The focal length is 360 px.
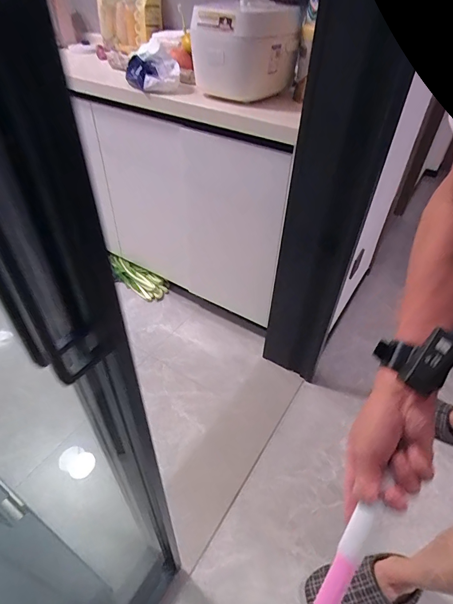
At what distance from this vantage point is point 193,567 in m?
0.902

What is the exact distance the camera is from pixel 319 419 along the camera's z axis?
3.930 feet

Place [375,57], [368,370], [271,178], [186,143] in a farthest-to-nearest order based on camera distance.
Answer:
[271,178] > [368,370] > [186,143] > [375,57]

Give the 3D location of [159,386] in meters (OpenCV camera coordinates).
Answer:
(-0.243, 0.307, 1.302)

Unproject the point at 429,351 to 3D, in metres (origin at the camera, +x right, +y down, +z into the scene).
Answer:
(0.201, 0.049, 0.351)

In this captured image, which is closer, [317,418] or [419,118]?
[317,418]

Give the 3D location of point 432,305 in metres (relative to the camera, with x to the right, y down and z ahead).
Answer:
(0.226, 0.004, 0.389)

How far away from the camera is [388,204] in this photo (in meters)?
1.527

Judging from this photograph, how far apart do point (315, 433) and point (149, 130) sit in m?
1.076

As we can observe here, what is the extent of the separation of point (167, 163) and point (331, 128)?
1.927 feet

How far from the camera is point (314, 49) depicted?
2.304 feet

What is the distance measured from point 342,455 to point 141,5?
1.743 metres

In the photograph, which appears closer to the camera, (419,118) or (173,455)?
(173,455)

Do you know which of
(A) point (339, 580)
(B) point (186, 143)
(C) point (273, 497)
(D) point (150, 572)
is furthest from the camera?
(B) point (186, 143)

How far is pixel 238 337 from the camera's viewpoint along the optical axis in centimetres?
151.4

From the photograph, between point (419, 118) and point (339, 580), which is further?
point (419, 118)

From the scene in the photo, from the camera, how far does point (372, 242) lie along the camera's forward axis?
1620 mm

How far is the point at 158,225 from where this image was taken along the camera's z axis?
51.57 inches

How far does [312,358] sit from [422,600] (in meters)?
0.656

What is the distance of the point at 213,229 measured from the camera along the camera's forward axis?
147.6 cm

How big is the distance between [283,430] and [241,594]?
0.445 m

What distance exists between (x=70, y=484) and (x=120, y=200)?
33.87 inches

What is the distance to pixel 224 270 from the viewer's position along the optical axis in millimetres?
1599
